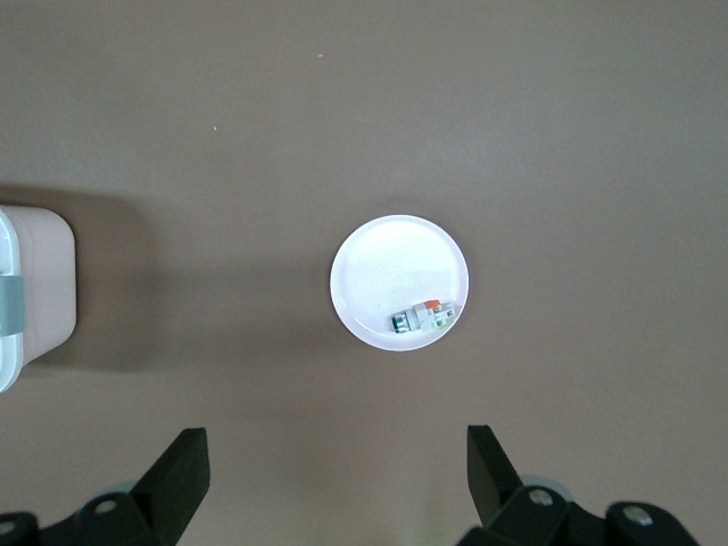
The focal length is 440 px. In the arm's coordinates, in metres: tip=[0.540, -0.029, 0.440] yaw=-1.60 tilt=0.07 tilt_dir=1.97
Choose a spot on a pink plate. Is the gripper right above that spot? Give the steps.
Pink plate: pixel (381, 267)
Where the gripper would land: (375, 271)
Offset right in the image ≈ 0.008 m
Offset up in the image ≈ 0.005 m
Image right, in the arm's axes = (cos(yaw), sin(yaw)) = (cos(-1.60), sin(-1.60)) = (-0.029, -1.000)
Image up, in the arm's axes = (-sin(yaw), cos(yaw)) = (1.000, -0.029)
Move = offset right × image right + offset up × image up = 0.008 × (-0.029, -1.000) + 0.005 × (1.000, -0.029) = (0.005, -0.008) m
Target = tip + move = (0.540, -0.029) + (0.005, -0.008) = (0.545, -0.037) m
Distance to move = √(0.005² + (-0.008)²) = 0.009 m
Lined up (within 0.02 m)? 0.009 < 0.02, so yes
